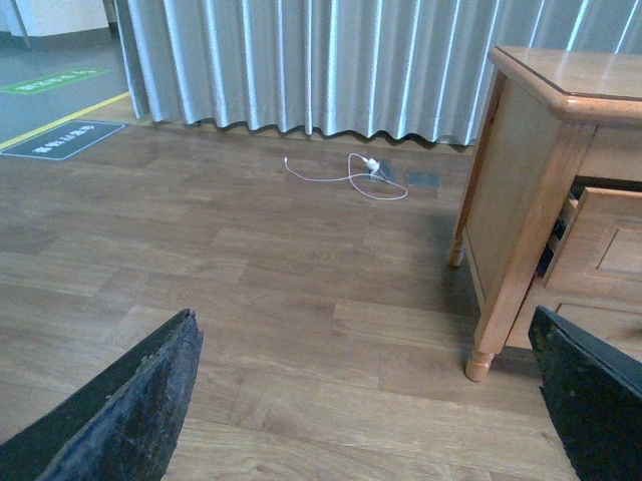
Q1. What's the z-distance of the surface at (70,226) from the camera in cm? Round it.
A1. 112cm

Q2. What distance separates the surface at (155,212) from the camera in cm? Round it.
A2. 120cm

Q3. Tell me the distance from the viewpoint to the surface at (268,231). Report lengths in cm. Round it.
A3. 115cm

